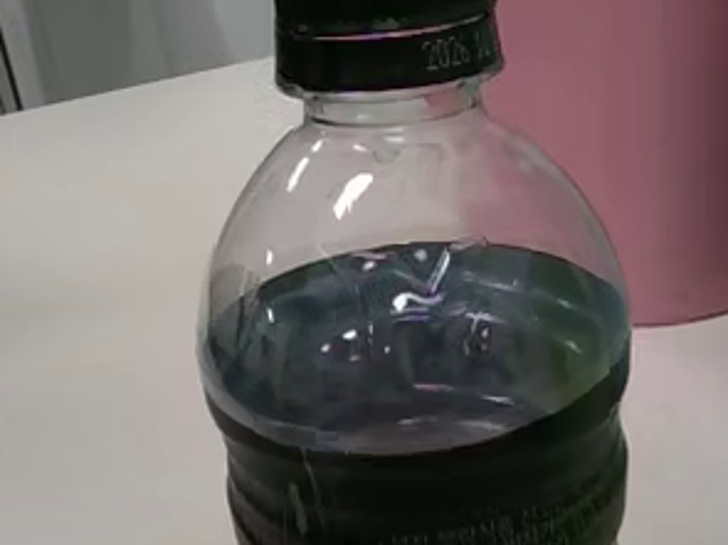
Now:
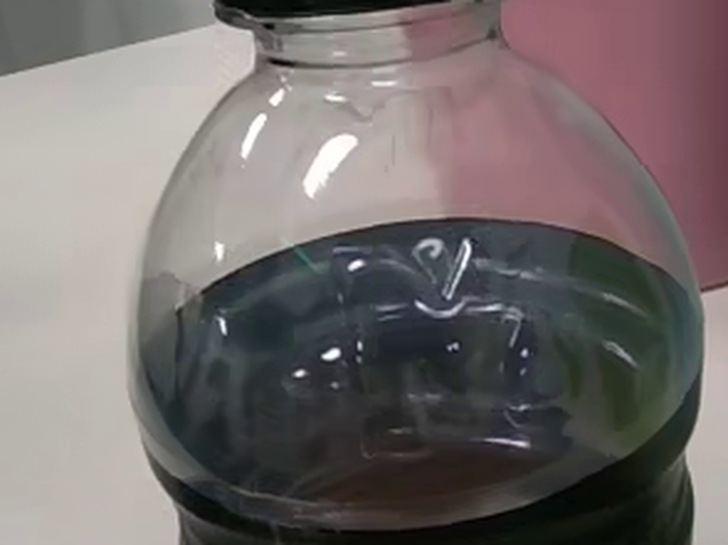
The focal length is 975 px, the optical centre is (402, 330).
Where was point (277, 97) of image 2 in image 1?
[317, 145]
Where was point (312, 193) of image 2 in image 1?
[339, 216]
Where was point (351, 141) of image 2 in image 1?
[368, 179]
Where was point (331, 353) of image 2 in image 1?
[350, 334]
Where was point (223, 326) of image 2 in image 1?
[270, 314]
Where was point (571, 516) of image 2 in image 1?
[518, 455]
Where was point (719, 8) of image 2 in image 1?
[708, 68]
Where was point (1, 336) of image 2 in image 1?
[55, 341]
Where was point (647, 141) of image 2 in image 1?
[643, 184]
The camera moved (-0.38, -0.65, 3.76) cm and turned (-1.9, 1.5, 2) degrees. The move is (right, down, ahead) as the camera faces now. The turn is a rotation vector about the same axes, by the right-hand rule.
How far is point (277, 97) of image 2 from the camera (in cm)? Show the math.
Same point in image 1: (317, 145)
Lens distortion: small
Without the rotation = (317, 145) rotated by (1.9, -1.5, -2) degrees = (284, 114)
Parallax in y = 114 - 97 = 17 px
Pixels from centre = 114 - 330 = -216 px
Depth = (focal length × move down - pixels from centre × move ahead) / parallax = (975 × (-0.65) - (-216) × 3.76) / 17 = (-633.75 - (-812.16)) / 17 = 178.41 / 17 = 10.5 cm
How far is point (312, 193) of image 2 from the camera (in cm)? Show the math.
Same point in image 1: (339, 216)
Lens distortion: small
Without the rotation = (339, 216) rotated by (1.9, -1.5, -2) degrees = (308, 186)
Parallax in y = 186 - 193 = -7 px, too small to triangulate
Depth by eye ≈ 9.6 cm
